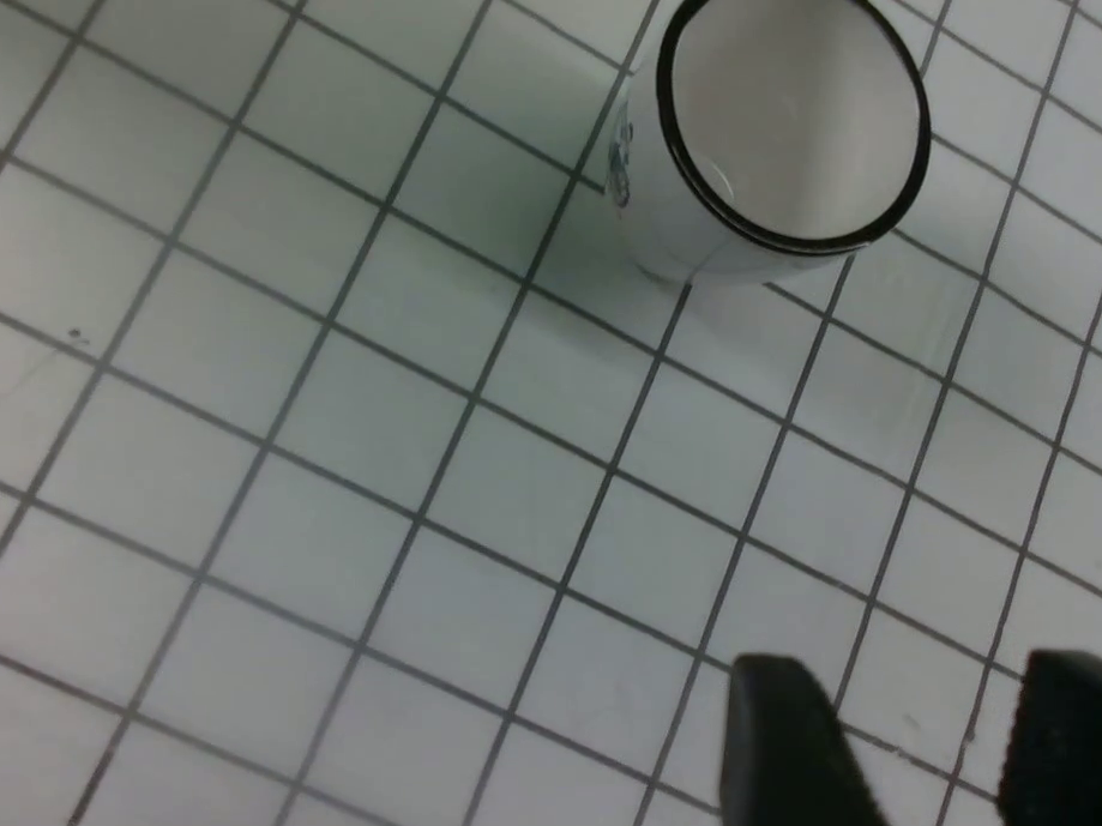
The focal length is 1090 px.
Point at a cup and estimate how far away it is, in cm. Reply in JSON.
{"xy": [772, 121], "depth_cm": 31.4}
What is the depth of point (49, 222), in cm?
29.5
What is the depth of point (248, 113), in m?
0.315
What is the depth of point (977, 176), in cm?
38.7
